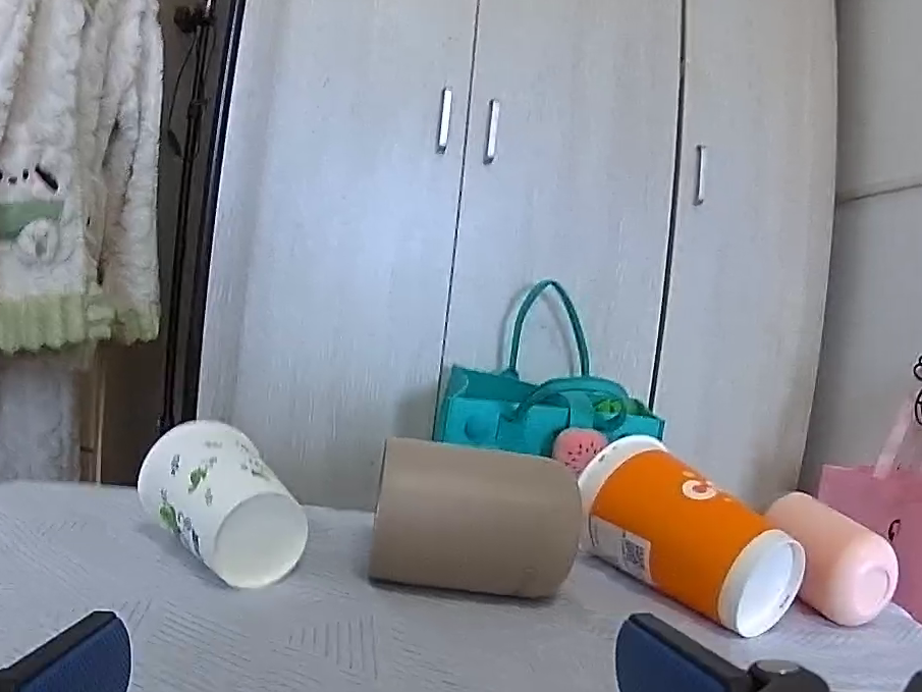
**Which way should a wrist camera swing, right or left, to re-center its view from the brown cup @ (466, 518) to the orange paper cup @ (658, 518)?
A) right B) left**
A) right

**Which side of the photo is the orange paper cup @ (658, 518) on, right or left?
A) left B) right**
B) right

